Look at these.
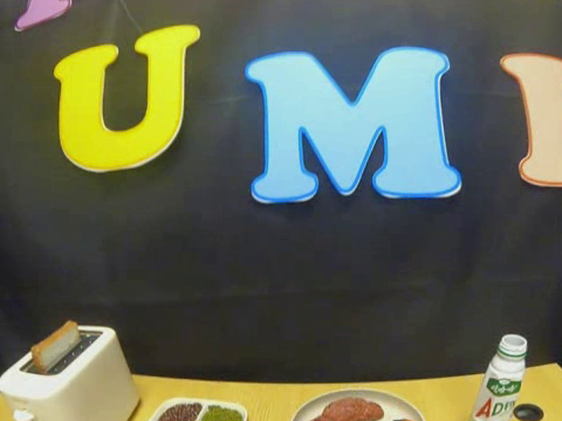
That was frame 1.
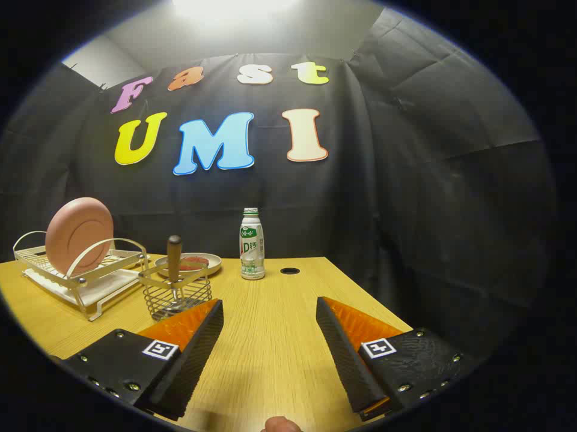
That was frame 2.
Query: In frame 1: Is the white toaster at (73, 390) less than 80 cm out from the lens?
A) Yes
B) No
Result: A
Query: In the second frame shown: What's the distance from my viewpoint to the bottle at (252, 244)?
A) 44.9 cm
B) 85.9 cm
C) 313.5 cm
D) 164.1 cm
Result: A
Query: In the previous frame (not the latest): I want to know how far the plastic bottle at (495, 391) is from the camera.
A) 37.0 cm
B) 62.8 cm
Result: A
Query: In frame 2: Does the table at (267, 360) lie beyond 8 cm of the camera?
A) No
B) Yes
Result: B
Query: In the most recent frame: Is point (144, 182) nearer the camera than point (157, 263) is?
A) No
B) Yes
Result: A
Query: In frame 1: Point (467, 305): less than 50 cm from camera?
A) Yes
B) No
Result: B
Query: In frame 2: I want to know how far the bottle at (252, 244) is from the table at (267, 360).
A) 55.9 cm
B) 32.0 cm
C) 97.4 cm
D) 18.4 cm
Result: B
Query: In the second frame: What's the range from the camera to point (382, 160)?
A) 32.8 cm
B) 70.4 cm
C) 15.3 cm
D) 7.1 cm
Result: B
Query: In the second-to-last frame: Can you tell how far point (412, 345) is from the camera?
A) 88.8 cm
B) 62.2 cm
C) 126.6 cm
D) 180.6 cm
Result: B
